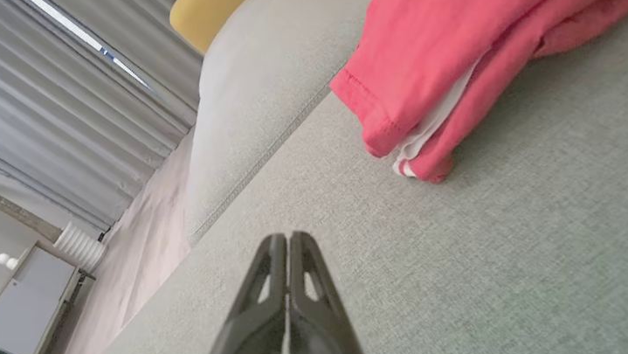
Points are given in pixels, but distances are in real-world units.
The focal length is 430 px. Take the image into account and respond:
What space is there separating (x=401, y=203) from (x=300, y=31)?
0.652 m

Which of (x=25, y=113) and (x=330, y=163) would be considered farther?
(x=25, y=113)

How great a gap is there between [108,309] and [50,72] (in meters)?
2.195

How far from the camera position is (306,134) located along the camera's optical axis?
0.421 m

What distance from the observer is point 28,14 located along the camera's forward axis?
3.164 meters

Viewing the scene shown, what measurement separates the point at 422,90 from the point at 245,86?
0.673m

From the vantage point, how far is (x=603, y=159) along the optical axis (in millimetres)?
173

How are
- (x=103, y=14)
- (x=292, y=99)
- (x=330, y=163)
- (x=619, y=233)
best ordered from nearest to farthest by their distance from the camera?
(x=619, y=233), (x=330, y=163), (x=292, y=99), (x=103, y=14)

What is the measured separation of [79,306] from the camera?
9.156 feet

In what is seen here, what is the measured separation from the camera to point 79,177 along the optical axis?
370.6 cm

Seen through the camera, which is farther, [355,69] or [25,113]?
[25,113]

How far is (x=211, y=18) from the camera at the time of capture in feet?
8.476

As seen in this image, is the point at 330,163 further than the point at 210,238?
No

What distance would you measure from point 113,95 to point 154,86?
349 mm

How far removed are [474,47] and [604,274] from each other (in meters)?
0.111

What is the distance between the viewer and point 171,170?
10.383 feet

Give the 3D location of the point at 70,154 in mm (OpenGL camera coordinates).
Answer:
(-2121, 202, -3619)

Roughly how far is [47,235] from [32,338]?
112.5cm

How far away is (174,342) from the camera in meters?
0.334

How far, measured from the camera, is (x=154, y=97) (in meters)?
3.577

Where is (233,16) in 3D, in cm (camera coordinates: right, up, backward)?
(-45.8, 90.6, -248.1)

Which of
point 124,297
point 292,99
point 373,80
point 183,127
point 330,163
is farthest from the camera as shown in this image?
point 183,127

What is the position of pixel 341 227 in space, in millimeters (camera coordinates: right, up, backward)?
(16, -31, -263)
